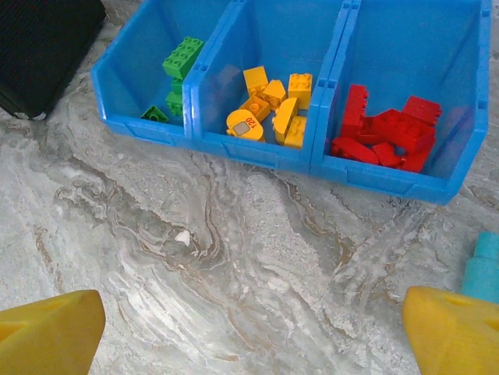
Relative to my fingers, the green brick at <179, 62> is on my left.
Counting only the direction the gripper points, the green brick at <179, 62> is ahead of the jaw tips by 0.391 meters.
